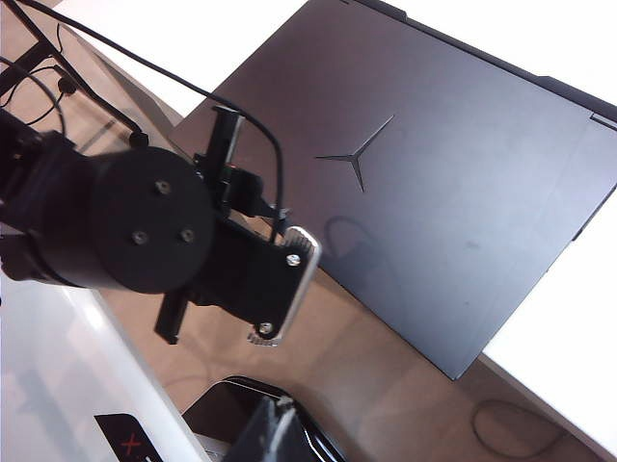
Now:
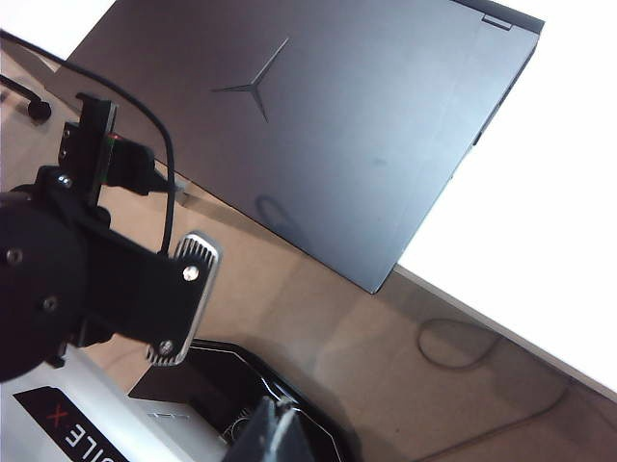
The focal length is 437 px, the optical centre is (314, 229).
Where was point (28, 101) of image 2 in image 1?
[130, 131]
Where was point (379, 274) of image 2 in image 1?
[462, 361]
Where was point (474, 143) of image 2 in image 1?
[573, 239]
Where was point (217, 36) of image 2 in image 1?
[326, 107]
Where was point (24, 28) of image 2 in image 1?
[155, 80]
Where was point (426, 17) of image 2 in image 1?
[532, 110]
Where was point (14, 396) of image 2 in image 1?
[95, 417]
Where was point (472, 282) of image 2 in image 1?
[560, 384]
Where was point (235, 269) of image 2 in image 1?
hidden
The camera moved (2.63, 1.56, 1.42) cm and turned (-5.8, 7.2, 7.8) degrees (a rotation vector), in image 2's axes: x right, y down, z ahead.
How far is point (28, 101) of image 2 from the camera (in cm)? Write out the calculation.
In image 1: (130, 131)
Lens distortion: small
Without the rotation = (130, 131) rotated by (5.8, -7.2, -7.8) degrees = (39, 108)
Parallax in x = 39 - 28 = 11 px
Pixels from centre = 39 - 314 = -275 px
Depth = (focal length × move right - pixels from centre × move ahead) / parallax = (437 × 2.63 - (-275) × 1.42) / 11 = (1149.31 - (-390.5)) / 11 = 1539.81 / 11 = 140.0 cm
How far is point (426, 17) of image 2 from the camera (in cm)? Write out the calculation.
In image 1: (532, 110)
Lens distortion: small
Without the rotation = (532, 110) rotated by (5.8, -7.2, -7.8) degrees = (453, 44)
Parallax in x = 453 - 426 = 27 px
Pixels from centre = 453 - 314 = 139 px
Depth = (focal length × move right - pixels from centre × move ahead) / parallax = (437 × 2.63 - 139 × 1.42) / 27 = (1149.31 - 197.38) / 27 = 951.93 / 27 = 35.3 cm
